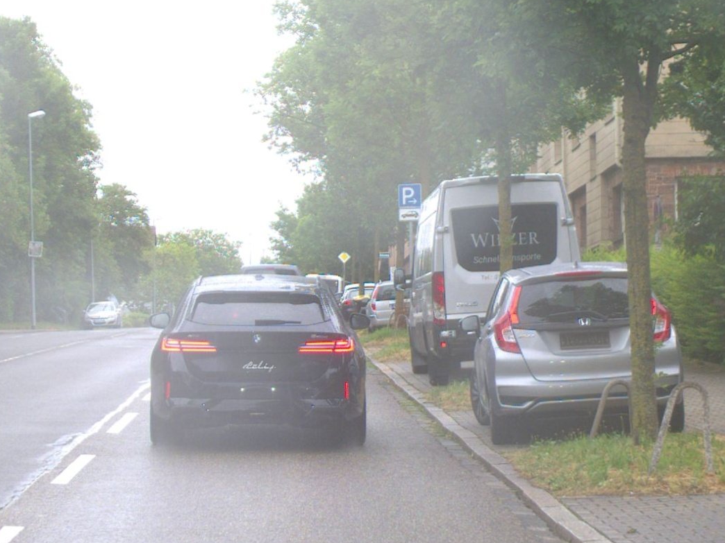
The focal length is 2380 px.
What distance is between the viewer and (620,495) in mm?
15762

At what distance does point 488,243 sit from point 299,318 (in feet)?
34.6

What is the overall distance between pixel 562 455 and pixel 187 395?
326 cm

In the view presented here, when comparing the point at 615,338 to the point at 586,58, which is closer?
the point at 586,58

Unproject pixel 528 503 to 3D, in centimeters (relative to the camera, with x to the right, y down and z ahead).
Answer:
(113, 156, 1614)

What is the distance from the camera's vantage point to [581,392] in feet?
65.6

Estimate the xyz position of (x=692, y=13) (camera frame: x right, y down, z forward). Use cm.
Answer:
(234, -182, 1698)

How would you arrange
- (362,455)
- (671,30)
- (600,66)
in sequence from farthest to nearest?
(362,455) → (600,66) → (671,30)

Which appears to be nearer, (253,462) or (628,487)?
(628,487)

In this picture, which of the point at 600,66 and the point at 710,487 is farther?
the point at 600,66

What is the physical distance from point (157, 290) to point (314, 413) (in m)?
1.64

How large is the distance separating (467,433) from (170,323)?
2.99m

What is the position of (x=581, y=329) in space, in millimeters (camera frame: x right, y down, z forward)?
(1844, 489, 20104)

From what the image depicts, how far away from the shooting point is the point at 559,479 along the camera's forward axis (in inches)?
665

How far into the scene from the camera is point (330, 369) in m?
19.7

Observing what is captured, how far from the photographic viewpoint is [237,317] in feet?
65.0

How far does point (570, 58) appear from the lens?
59.5 ft

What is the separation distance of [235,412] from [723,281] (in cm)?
1296

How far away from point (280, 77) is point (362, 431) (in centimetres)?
3469

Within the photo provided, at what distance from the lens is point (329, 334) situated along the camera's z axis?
19.8 m

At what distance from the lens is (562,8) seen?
1777 centimetres

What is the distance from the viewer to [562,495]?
52.9 ft

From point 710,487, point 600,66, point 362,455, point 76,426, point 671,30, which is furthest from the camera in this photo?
point 76,426
